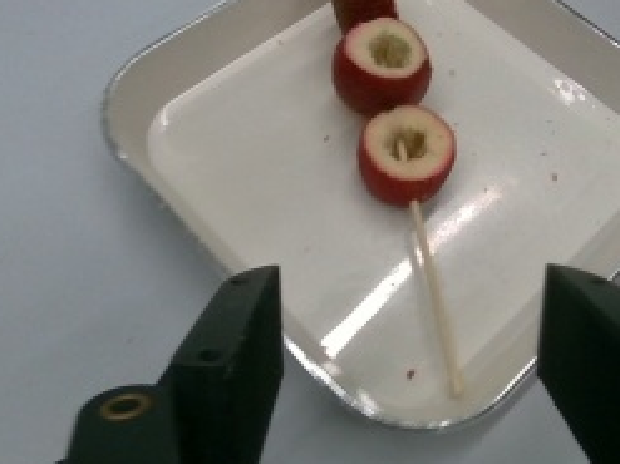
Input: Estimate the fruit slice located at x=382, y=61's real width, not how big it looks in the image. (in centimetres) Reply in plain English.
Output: The fruit slice located at x=382, y=61 has a width of 3.0 cm.
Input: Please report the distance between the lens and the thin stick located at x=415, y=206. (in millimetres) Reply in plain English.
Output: Measured from the camera, the thin stick located at x=415, y=206 is 165 mm away.
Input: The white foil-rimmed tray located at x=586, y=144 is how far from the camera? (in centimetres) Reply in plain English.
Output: Relative to the camera, the white foil-rimmed tray located at x=586, y=144 sits at a depth of 18.6 cm.
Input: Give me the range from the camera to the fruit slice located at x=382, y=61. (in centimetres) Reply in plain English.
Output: The fruit slice located at x=382, y=61 has a depth from the camera of 17.2 cm.
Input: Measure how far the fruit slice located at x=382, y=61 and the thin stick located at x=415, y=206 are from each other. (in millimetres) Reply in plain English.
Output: The thin stick located at x=415, y=206 lies at a distance from the fruit slice located at x=382, y=61 of about 48 mm.
